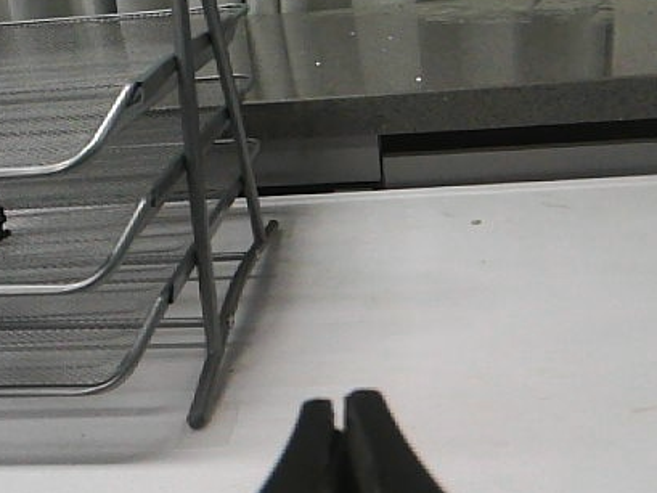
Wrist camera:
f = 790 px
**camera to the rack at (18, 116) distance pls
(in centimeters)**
49.1

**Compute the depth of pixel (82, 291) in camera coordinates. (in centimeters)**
39.3

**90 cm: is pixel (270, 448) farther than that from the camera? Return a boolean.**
False

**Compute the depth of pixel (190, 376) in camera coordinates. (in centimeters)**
49.7

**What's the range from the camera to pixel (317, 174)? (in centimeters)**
75.8

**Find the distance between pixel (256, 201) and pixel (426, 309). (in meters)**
0.170

